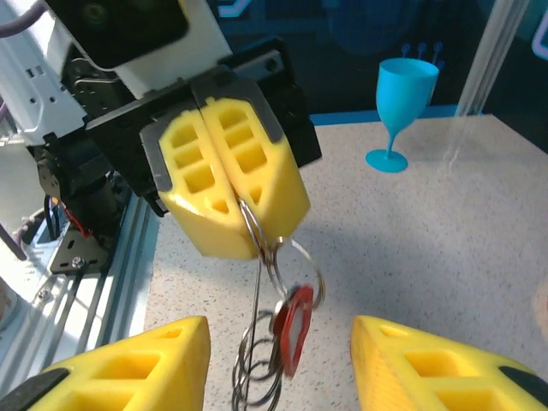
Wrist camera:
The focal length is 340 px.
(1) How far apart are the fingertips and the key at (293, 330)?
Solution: 1.2 cm.
